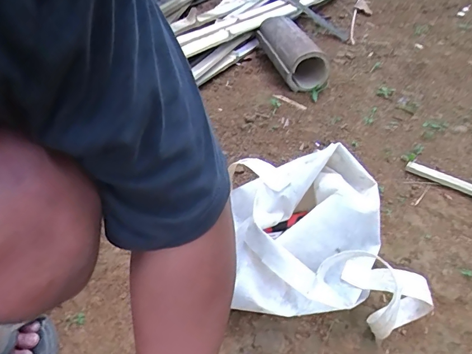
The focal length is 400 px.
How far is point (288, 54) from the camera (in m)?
0.978
